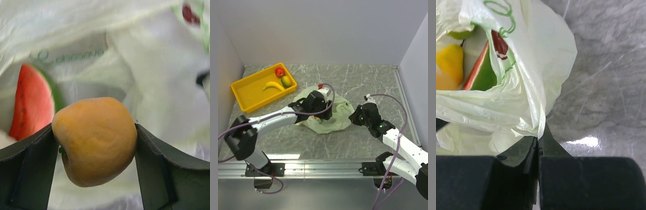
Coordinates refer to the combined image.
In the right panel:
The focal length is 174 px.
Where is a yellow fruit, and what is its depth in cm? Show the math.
Position in the image: (448, 61)
Endpoints: (444, 48), (463, 76)
Size in pixels = √((463 − 444)² + (76 − 48)²) = 34 px
Physical size ≈ 5.7 cm
Depth = focal length × physical size / size in pixels = 174 × 5.7 / 34 = 29.2 cm
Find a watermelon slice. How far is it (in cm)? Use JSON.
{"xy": [483, 70], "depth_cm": 26.8}
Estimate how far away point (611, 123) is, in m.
0.214
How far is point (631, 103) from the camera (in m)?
0.202
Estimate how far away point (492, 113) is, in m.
0.148
